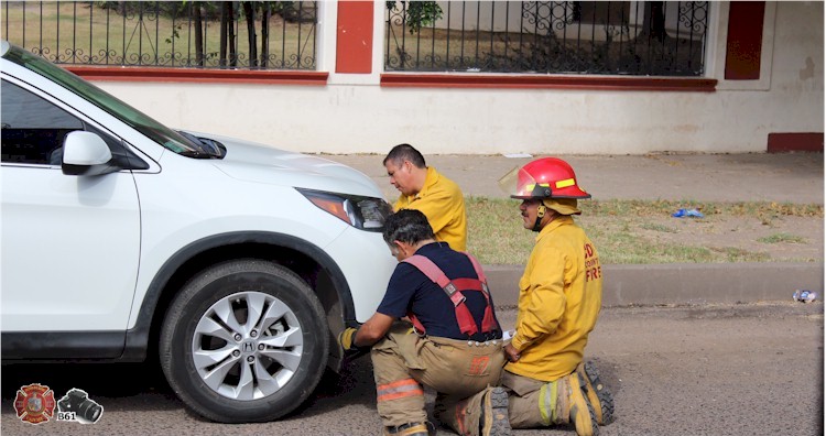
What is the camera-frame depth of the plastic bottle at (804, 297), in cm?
831.2
